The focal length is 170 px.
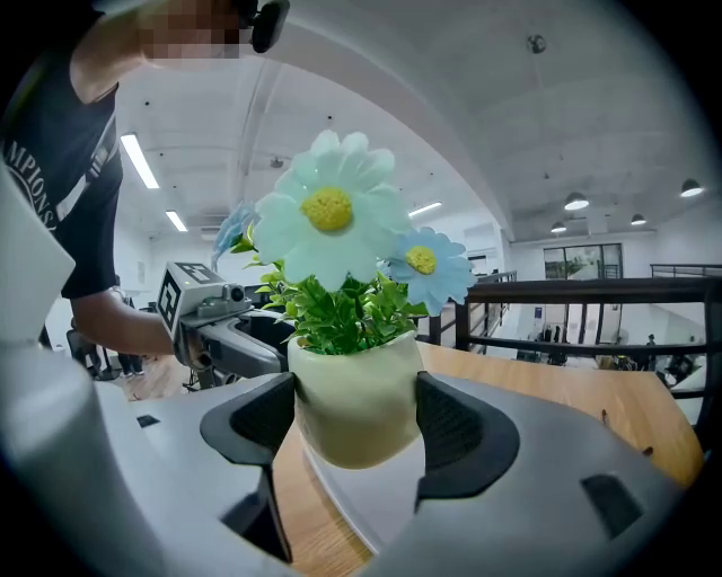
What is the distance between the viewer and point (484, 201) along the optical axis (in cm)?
211.9

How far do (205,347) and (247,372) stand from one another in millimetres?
59

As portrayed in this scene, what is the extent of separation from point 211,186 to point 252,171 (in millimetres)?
1070

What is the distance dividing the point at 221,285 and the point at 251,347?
106mm

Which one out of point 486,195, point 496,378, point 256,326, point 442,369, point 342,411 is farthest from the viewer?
point 486,195

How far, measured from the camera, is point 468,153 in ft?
3.872

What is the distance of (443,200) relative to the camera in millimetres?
4616

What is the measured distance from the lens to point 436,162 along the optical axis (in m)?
3.211

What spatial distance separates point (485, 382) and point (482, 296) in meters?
0.348

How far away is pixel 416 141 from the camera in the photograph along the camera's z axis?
258.8cm

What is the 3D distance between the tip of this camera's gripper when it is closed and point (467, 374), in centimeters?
53.9

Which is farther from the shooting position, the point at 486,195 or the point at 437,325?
the point at 486,195

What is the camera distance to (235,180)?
2727mm

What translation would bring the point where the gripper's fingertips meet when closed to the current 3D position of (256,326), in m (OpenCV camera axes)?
(-0.116, -0.009, 0.082)

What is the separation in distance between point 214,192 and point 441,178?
18.424 feet

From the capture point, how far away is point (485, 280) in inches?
59.37

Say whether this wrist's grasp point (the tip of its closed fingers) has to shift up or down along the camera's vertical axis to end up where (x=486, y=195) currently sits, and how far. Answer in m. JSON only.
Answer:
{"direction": "up", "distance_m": 1.438}

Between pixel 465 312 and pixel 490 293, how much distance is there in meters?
0.142

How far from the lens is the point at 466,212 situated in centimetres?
425.9

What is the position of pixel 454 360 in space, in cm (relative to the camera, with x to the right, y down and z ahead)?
(35.7, 25.9, 55.8)

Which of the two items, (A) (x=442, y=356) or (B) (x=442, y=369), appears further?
(A) (x=442, y=356)

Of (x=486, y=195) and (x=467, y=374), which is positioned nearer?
(x=467, y=374)

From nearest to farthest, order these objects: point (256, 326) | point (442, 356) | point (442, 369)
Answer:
1. point (256, 326)
2. point (442, 369)
3. point (442, 356)

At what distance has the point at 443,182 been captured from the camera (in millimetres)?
3946

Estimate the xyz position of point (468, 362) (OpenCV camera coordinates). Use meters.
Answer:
(0.396, 0.258, 0.520)

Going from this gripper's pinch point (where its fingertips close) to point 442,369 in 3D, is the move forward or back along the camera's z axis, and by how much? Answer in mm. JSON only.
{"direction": "forward", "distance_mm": 409}

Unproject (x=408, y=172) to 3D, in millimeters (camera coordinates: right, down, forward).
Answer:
(1280, -2930, 3671)
